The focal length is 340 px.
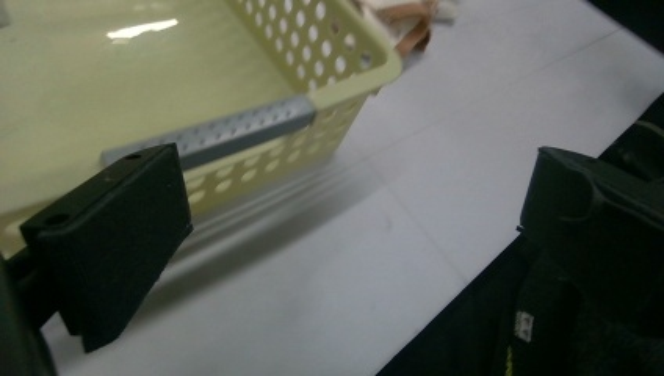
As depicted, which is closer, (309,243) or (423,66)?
(309,243)

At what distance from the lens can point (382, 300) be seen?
7.68 inches

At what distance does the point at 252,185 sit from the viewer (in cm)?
19.9

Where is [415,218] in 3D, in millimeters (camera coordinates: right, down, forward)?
(56, 20, 230)

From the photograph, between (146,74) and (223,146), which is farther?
(146,74)

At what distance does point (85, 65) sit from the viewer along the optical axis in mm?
217

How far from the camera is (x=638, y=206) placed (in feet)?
0.197

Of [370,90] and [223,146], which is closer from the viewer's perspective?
[223,146]

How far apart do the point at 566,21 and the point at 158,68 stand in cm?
53.9

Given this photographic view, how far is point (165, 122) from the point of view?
21.4 centimetres

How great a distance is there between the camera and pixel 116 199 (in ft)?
0.207

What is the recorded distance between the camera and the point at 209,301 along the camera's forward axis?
6.65 inches

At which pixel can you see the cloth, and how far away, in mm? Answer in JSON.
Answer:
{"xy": [415, 18], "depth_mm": 294}

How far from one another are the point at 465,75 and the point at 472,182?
0.131 meters

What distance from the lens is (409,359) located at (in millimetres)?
190

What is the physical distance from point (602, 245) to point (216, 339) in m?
0.157

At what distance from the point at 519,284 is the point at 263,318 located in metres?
0.189

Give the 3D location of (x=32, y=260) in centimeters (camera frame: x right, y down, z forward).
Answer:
(-4.9, 1.2, 5.5)
